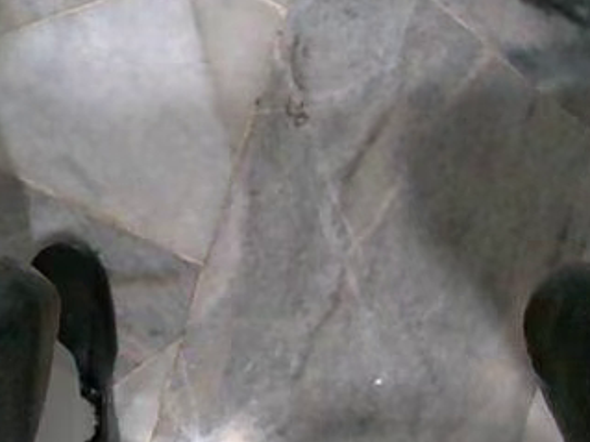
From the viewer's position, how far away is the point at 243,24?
2.113 ft

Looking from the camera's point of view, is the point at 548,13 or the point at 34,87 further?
the point at 548,13

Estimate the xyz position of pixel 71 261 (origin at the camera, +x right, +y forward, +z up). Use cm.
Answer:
(-18.3, 59.9, -3.3)

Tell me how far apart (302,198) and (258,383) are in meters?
0.166

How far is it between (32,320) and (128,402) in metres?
0.571

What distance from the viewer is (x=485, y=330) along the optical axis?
2.250 feet

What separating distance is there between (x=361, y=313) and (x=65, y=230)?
0.266 meters

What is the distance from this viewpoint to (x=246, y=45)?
645 mm

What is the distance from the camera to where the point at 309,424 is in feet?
2.152

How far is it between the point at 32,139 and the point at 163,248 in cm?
14.2

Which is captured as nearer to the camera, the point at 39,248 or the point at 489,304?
the point at 39,248

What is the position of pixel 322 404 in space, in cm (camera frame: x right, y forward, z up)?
(2.4, 65.8, -16.2)

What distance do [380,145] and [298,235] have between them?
10.7 centimetres

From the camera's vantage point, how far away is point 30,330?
86mm

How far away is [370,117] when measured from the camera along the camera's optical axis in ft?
2.186

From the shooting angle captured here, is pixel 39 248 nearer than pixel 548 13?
Yes

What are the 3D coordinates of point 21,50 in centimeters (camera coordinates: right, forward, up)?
(-22.7, 61.1, 14.1)

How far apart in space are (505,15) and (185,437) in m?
0.465

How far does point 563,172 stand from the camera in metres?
0.700

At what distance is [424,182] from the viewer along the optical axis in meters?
0.675

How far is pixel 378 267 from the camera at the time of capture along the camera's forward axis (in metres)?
0.668
